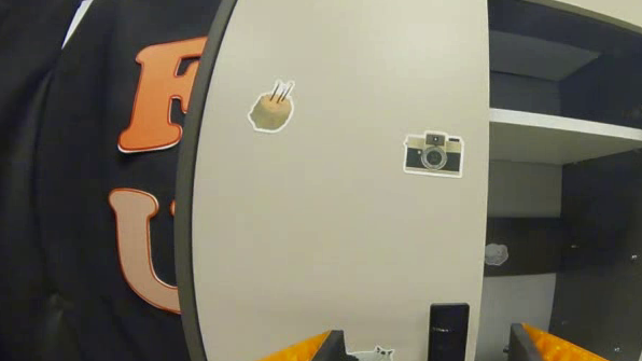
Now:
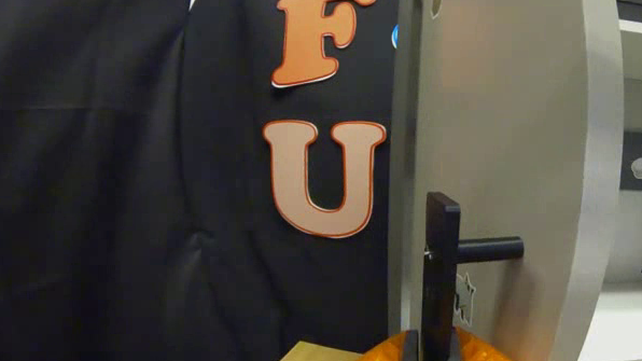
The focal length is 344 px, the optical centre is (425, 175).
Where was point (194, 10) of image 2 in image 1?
[65, 51]
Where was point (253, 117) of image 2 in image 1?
[101, 181]
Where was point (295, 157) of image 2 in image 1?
[139, 229]
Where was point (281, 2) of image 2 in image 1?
[140, 54]
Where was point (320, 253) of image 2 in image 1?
[170, 327]
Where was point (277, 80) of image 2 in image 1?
[123, 143]
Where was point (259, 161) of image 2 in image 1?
[106, 228]
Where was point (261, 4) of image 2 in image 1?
[123, 54]
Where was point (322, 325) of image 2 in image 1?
out of view
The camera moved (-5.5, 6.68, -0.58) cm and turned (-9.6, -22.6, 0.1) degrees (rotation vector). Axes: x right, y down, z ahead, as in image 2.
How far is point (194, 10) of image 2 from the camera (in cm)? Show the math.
Same point in image 1: (65, 51)
Lens distortion: too large to triangulate
Estimated depth ≈ 71.3 cm
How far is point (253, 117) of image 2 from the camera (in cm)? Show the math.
Same point in image 1: (101, 181)
Lens distortion: too large to triangulate
Estimated depth ≈ 75.8 cm
